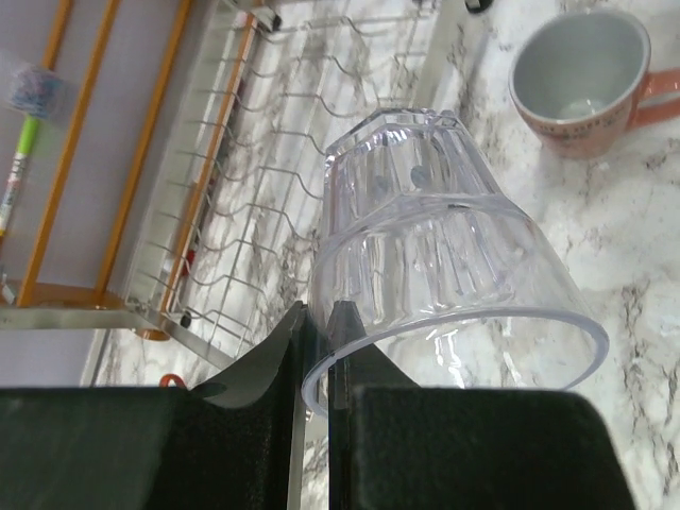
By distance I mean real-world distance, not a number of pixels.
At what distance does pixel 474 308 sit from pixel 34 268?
1.547 feet

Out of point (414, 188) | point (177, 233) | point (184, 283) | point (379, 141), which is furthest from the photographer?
point (184, 283)

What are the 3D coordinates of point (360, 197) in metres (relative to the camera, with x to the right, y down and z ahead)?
(0.005, -0.021, 0.135)

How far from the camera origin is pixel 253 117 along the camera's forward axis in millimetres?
507

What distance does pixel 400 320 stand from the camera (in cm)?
10.2

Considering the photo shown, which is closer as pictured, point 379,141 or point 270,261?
point 379,141

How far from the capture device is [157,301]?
49.4 cm

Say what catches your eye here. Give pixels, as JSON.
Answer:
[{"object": "clear glass", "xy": [446, 243]}]

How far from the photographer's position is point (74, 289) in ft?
1.892

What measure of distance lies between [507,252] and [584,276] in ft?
0.697

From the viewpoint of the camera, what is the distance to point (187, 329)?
51.2 centimetres

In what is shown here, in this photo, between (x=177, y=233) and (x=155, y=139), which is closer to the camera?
(x=177, y=233)

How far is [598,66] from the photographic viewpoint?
24.7cm

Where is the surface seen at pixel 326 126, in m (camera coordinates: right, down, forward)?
(-0.018, -0.141, 0.439)

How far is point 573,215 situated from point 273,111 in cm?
34.4

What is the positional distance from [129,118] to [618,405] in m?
0.657

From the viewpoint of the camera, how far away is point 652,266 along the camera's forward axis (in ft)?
0.877

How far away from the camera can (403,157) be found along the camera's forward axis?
14.1 cm
